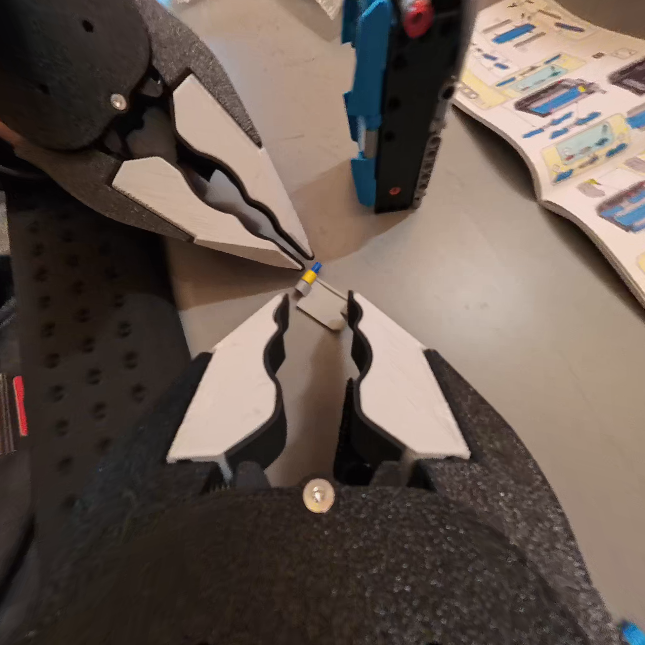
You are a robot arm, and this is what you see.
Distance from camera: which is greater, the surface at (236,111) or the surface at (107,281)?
The surface at (107,281)
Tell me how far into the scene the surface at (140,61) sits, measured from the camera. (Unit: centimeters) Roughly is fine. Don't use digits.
Eleven centimetres
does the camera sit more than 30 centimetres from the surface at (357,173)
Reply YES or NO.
NO
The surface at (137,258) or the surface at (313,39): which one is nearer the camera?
The surface at (137,258)
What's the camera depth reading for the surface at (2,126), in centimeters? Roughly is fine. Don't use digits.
Fifteen centimetres
